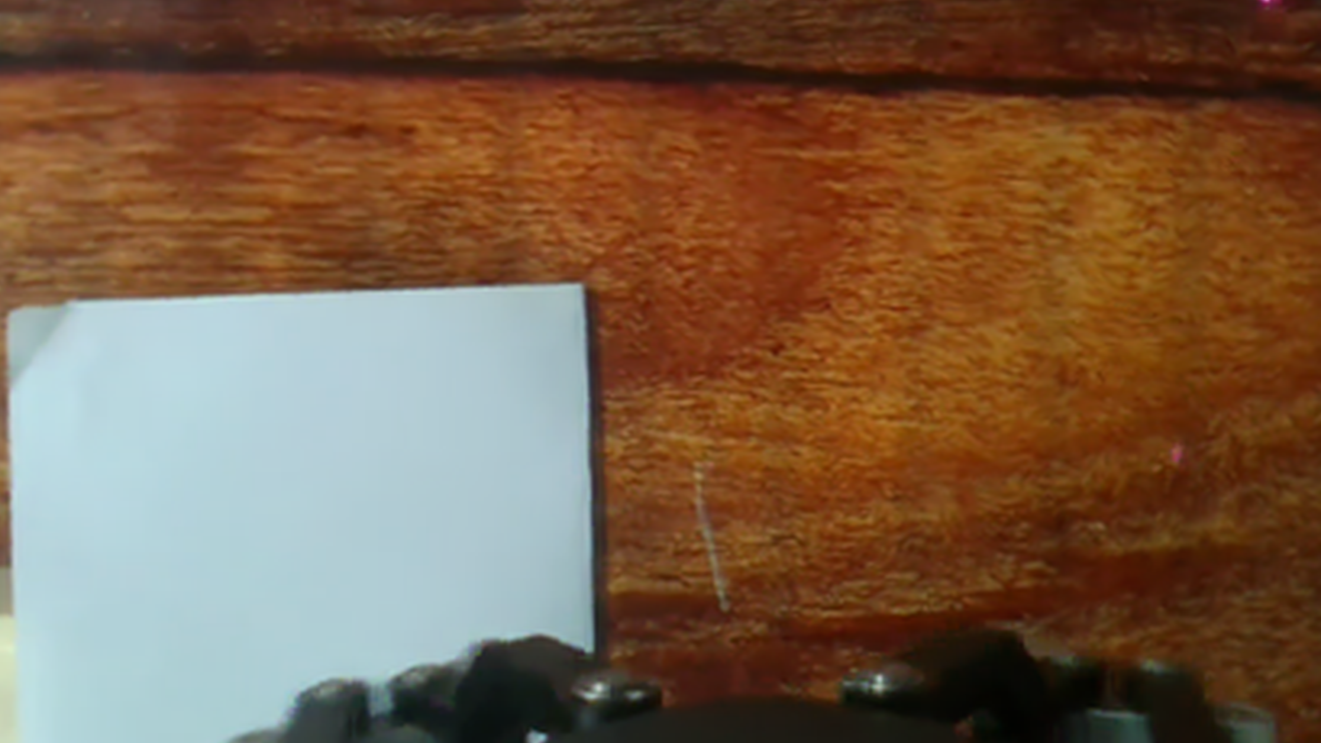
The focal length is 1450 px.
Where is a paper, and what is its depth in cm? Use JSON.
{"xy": [301, 460], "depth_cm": 41.4}
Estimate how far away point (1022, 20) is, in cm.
42.7
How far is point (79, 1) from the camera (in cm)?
42.5
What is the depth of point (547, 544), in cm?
42.3
